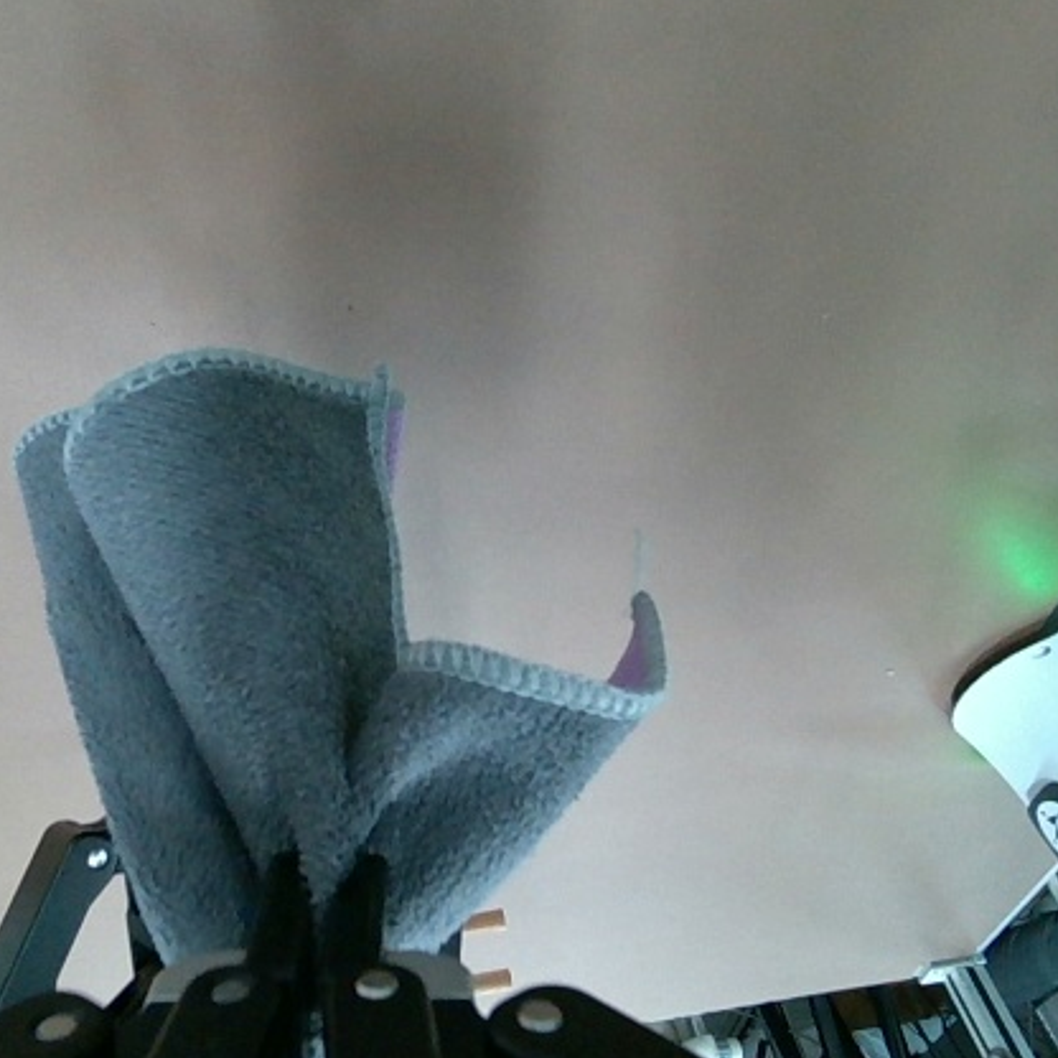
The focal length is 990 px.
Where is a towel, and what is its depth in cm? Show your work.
Pixel: (263, 715)
Opposite edges: (275, 363), (447, 935)
Size in pixels = sqrt((447 - 275)^2 + (935 - 363)^2) = 597 px
Physical size: about 13.5 cm
Distance from the camera = focal length * physical size / size in pixels = 990 * 13.5 / 597 = 22.4 cm
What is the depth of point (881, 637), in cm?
68.2
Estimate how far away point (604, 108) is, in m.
0.397
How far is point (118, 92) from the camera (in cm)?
36.8
